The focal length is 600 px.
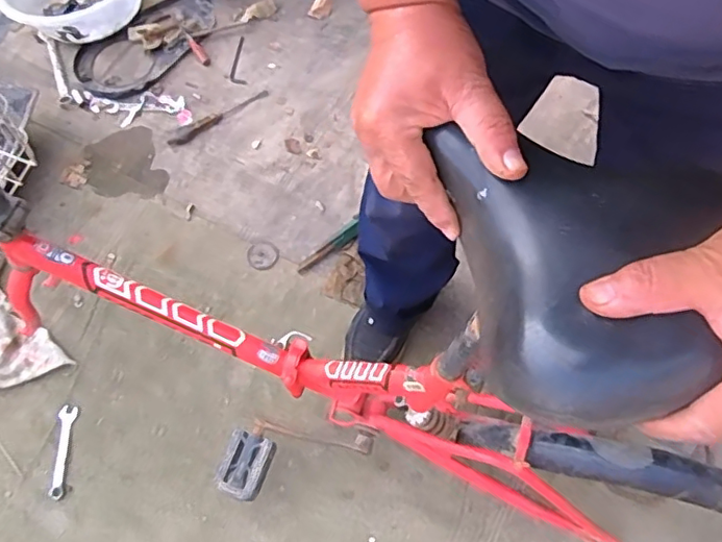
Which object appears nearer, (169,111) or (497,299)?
(497,299)

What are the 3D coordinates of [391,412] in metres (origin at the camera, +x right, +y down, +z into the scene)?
(0.046, 0.213, 0.902)

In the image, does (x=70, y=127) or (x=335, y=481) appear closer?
(x=335, y=481)

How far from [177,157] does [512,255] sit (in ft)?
3.413

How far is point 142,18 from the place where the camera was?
1.394 m

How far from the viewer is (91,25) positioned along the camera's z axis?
1.309 meters

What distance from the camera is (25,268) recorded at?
31.80 inches

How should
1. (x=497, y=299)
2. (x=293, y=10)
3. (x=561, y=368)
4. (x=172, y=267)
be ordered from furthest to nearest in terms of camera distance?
(x=293, y=10)
(x=172, y=267)
(x=497, y=299)
(x=561, y=368)

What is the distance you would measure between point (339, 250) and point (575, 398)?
2.864 feet

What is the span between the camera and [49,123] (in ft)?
4.493

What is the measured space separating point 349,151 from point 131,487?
750 millimetres

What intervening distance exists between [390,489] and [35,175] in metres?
1.019

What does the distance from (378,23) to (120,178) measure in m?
0.987

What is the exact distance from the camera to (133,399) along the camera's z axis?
1.023 m

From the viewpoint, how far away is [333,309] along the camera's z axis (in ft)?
3.589

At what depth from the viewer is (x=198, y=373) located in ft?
3.429

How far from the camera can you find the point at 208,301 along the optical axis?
3.646 feet

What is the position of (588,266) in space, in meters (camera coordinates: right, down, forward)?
(0.117, -0.002, 0.307)

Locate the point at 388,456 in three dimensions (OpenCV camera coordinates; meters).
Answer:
(0.046, 0.312, 1.008)

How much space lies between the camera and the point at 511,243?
332mm

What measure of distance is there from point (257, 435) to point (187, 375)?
21.4 centimetres

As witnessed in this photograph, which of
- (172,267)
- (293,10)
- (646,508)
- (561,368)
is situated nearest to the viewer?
(561,368)
